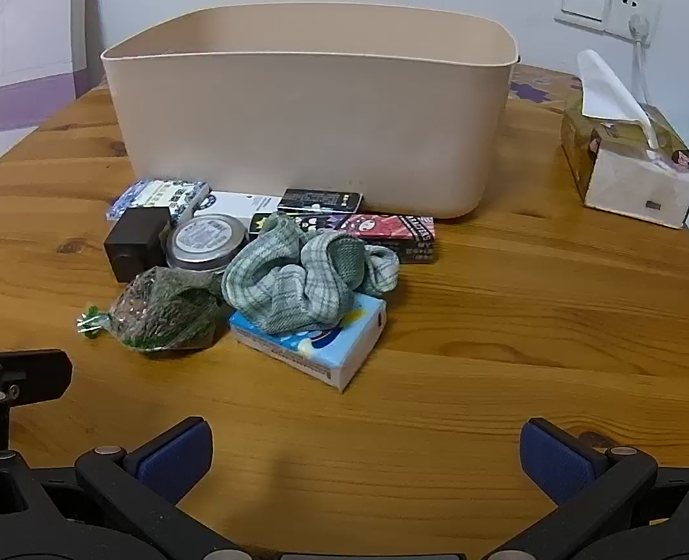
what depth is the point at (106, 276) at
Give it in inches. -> Around 11.6 in.
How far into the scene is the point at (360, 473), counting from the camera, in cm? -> The point at (360, 473) sits about 19.5 cm away.
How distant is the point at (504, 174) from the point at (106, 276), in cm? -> My estimate is 32.3 cm.
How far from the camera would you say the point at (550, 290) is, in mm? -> Its depth is about 283 mm.
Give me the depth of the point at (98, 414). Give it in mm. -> 215 mm, roughly.
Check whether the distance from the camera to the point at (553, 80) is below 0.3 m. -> No.
